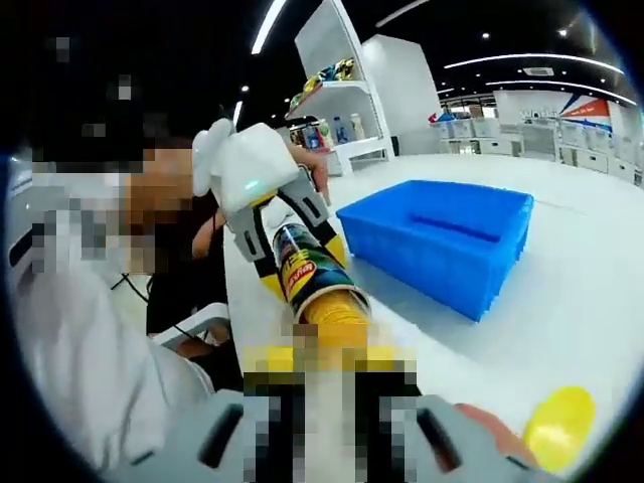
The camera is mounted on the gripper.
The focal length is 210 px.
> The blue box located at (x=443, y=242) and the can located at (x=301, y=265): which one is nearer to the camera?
It's the blue box.
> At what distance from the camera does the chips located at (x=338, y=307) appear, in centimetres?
Depth: 14.2 centimetres.
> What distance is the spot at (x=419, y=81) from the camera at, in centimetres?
About 218.1 centimetres from the camera.
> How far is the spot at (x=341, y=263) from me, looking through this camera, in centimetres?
25.1 centimetres or so.
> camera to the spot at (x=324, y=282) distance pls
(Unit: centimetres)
I'd estimate 16.8 centimetres.
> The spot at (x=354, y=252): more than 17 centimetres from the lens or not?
yes
